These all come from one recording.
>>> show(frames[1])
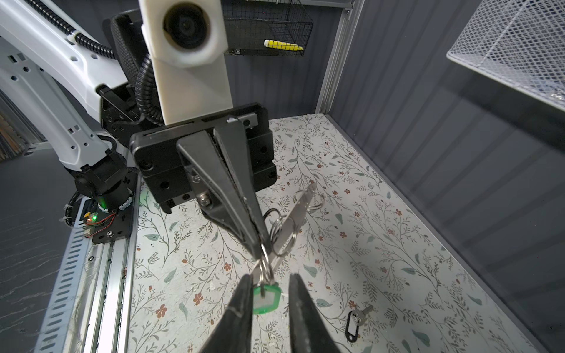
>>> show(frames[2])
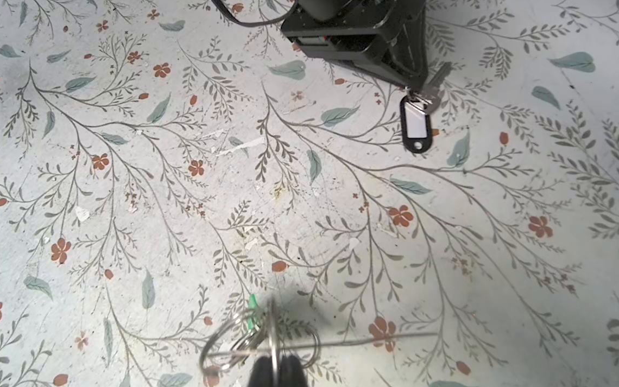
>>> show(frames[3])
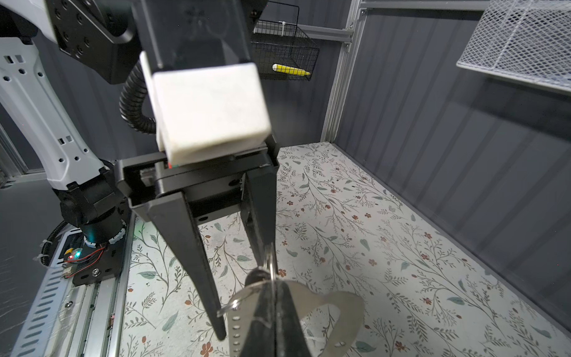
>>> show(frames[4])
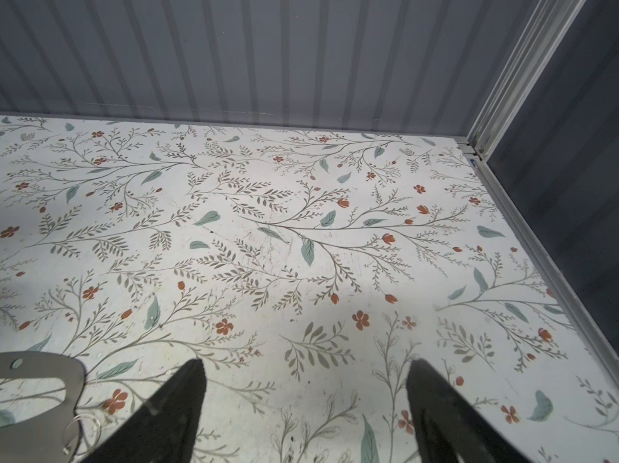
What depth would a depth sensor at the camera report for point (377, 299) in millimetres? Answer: 266 mm
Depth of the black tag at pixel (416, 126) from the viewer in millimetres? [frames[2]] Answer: 292 mm
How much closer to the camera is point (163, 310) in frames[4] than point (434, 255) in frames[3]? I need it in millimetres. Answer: 259 mm
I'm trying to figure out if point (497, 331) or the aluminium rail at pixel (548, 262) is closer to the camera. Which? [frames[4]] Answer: point (497, 331)
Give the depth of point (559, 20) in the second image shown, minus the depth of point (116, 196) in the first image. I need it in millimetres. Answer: -143 mm
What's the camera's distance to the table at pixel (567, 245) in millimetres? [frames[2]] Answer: 259 mm
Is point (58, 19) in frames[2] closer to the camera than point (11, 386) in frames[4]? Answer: no
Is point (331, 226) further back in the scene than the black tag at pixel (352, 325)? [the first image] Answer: yes
